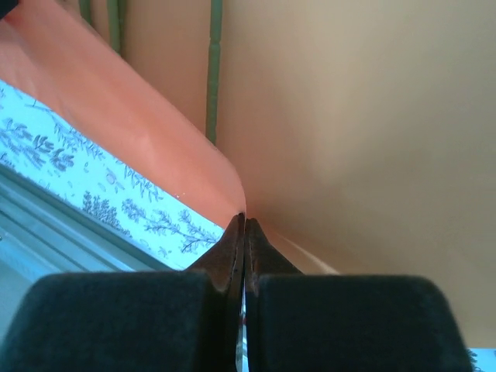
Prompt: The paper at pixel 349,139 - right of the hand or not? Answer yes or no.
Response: yes

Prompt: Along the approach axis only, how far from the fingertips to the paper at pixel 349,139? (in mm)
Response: 13 mm

